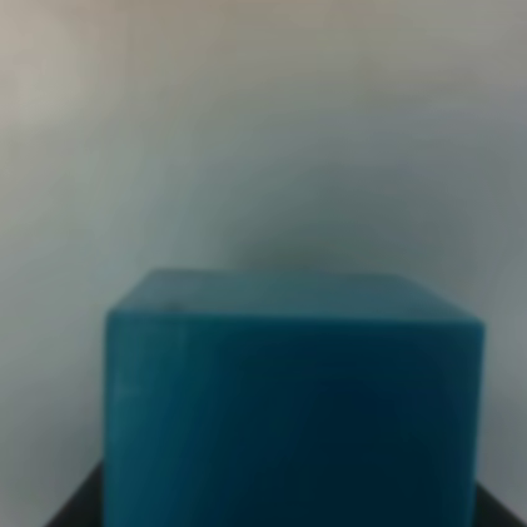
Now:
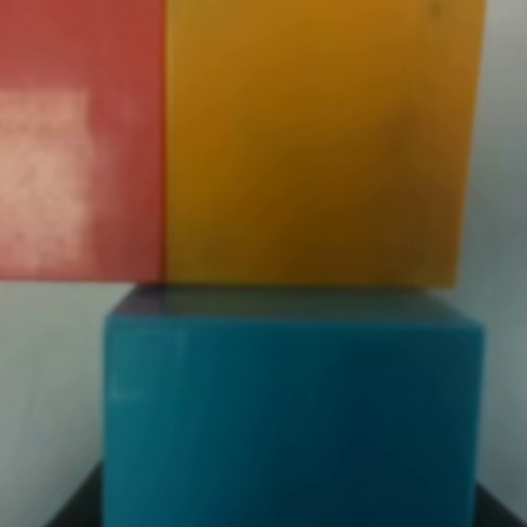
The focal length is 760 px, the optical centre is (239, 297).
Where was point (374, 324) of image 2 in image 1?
moved
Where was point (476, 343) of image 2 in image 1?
on the gripper
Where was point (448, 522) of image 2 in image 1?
moved
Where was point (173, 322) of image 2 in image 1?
moved
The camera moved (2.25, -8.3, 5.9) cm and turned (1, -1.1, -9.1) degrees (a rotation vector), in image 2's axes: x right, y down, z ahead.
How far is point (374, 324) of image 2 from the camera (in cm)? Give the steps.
In image 1: it moved, so can't triangulate
Depth ≈ 8.8 cm
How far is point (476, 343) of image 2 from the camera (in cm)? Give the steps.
In image 1: it moves with the camera, so can't triangulate
Depth ≈ 8.9 cm
